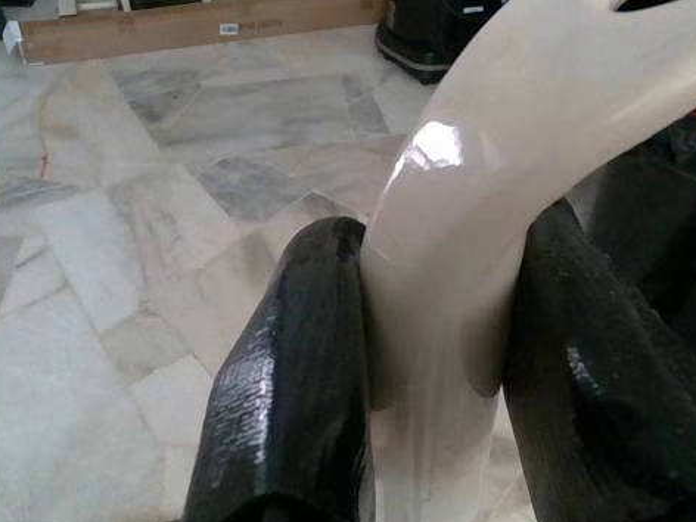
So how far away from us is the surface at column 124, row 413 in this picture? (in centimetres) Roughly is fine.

87 cm

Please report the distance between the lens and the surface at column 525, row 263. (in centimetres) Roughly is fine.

7 cm

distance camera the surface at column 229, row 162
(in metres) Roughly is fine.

1.29 m

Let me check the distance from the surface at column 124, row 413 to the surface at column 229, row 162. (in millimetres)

607 mm

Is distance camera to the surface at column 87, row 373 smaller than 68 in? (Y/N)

Y

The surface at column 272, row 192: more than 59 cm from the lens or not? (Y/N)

Y

